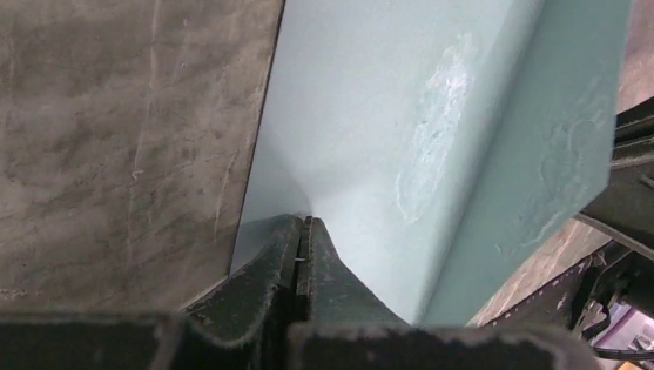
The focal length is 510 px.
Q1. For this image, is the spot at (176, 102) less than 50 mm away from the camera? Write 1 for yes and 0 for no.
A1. 0

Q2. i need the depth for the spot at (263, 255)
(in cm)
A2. 10.9 cm

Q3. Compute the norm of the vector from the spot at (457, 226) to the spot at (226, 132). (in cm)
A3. 12.1 cm

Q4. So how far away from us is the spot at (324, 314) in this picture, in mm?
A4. 79 mm

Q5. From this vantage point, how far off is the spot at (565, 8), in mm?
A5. 174 mm

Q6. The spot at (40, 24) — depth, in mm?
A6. 87 mm

